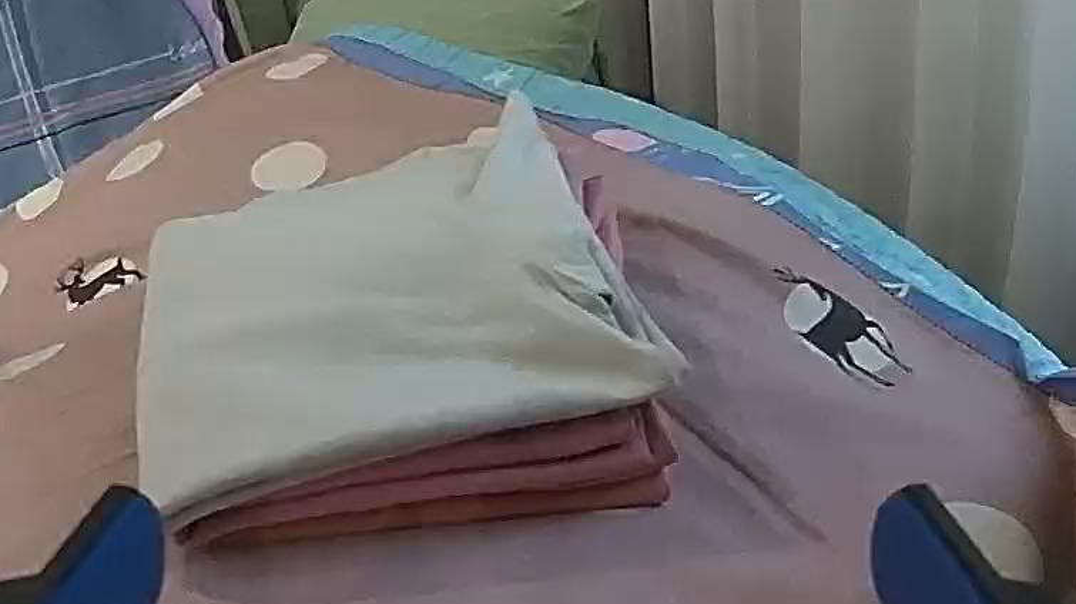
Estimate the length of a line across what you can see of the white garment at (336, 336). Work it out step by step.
Physical size ≈ 22.3 cm
Edge pixels: (136, 409), (599, 241)
Size in the image = √((599 − 136)² + (409 − 241)²) = 493 px
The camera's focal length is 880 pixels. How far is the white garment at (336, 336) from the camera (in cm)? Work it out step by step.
Depth = focal length × physical size / size in the image = 880 × 22.3 / 493 = 39.8 cm
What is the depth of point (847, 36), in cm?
92.1
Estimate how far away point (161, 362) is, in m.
0.367
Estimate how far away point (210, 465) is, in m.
0.311
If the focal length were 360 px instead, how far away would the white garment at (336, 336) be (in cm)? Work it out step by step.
Depth = focal length × physical size / size in the image = 360 × 22.3 / 493 = 16.3 cm
